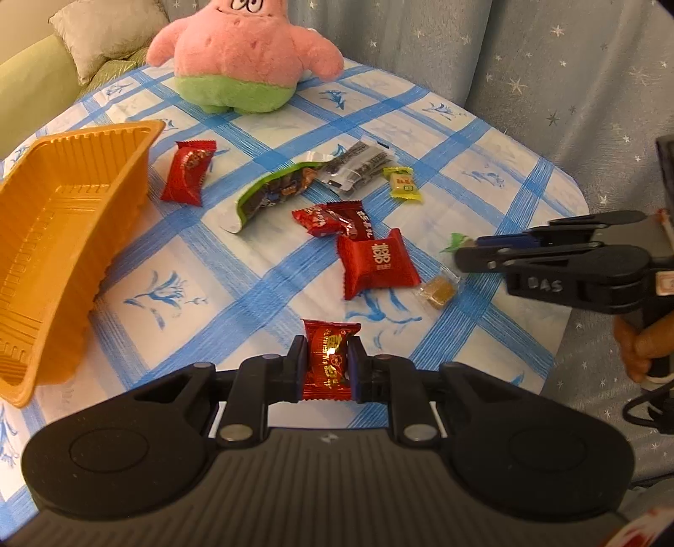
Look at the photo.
Operator: Tell me the distance from the camera to pixel [530, 143]. In millimetres, please. No need to be exact.
Robot: 444 mm
Operator: Which is nearer to the camera, would you say: pixel [175, 182] or pixel [549, 136]?
Robot: pixel [175, 182]
Operator: How far apart, point to point, are pixel [221, 278] and pixel [261, 173] in millimetres? No need to be exact.
Robot: 121 mm
Operator: farther from camera: pixel [261, 173] or pixel [221, 278]?
Robot: pixel [261, 173]
Operator: Does pixel [489, 179] fall at a range of less than 800 mm from the camera?
Robot: yes
